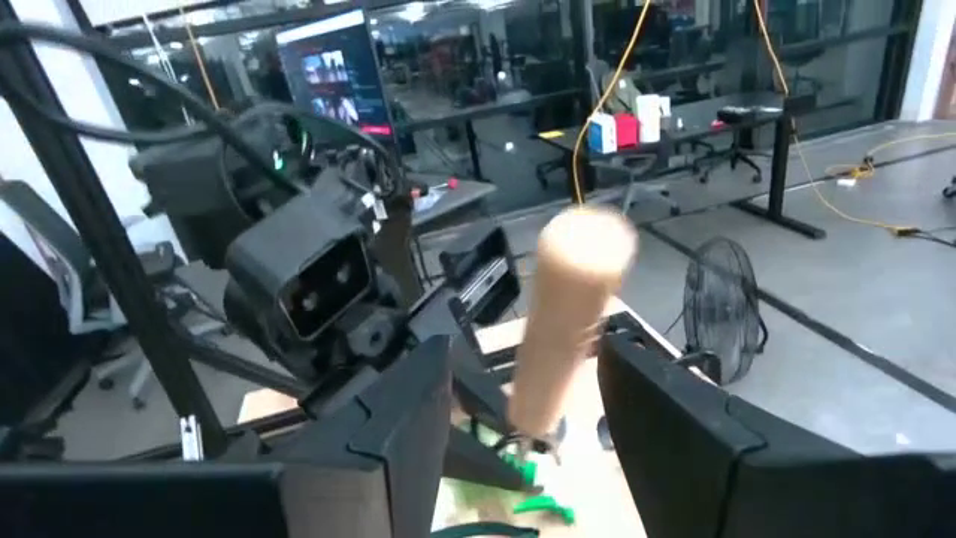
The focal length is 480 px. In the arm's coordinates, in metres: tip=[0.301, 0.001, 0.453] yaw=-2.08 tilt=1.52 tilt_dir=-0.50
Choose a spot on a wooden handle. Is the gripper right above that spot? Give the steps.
Wooden handle: at (565, 323)
Spot straight below the gripper: (533, 350)
Offset right in the image: about 0.008 m
Offset up in the image: about -0.005 m, ignoring height (the point only appears above the landing spot because of the viewpoint)
Image right, in the arm's axes = (cos(yaw), sin(yaw)) = (cos(-2.08), sin(-2.08)) = (-0.487, -0.873)
Image up, in the arm's axes = (-sin(yaw), cos(yaw)) = (0.873, -0.487)
Move = offset right * image right + offset up * image up = 0.008 * (-0.487, -0.873) + (-0.005) * (0.873, -0.487) = (-0.008, -0.005) m
New position = tip + move = (0.301, 0.001) + (-0.008, -0.005) = (0.293, -0.004) m
Distance to move = sqrt((-0.008)^2 + (-0.005)^2) = 0.009 m
Lined up (within 0.02 m)? 0.009 < 0.02, so yes
